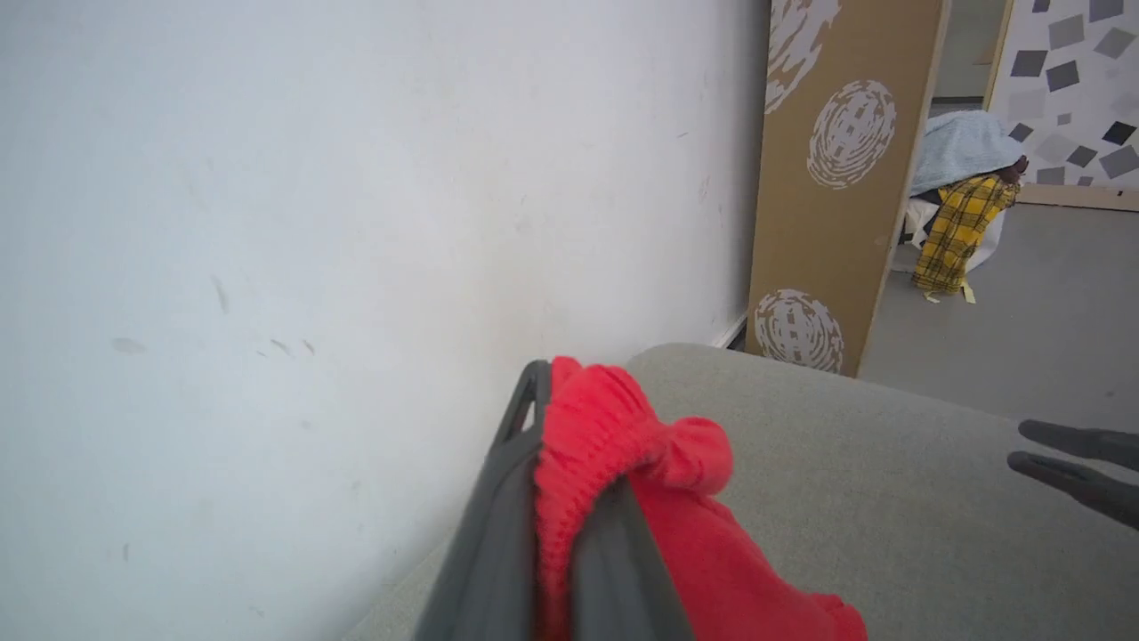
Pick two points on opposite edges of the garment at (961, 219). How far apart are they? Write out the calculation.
Physical size: about 28.8 cm
Endpoints: (919, 287), (990, 174)
Apparent size = sqrt((990 - 919)^2 + (287 - 174)^2) = 133 px
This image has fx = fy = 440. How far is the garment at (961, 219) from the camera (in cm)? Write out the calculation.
Depth = focal length * physical size / apparent size = 440 * 28.8 / 133 = 95.3 cm
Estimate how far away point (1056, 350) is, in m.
0.851
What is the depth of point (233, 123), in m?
0.292
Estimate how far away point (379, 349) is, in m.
0.408
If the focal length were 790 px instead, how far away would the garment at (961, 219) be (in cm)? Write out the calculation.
Depth = focal length * physical size / apparent size = 790 * 28.8 / 133 = 171.1 cm
